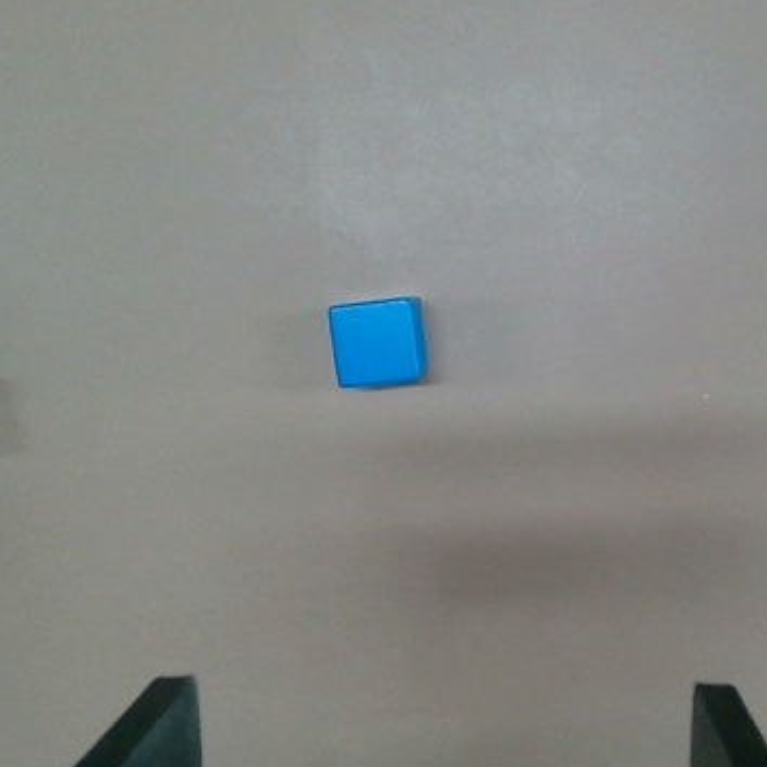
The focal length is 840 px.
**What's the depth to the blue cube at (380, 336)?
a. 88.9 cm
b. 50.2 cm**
b

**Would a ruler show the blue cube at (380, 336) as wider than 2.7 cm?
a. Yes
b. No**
a

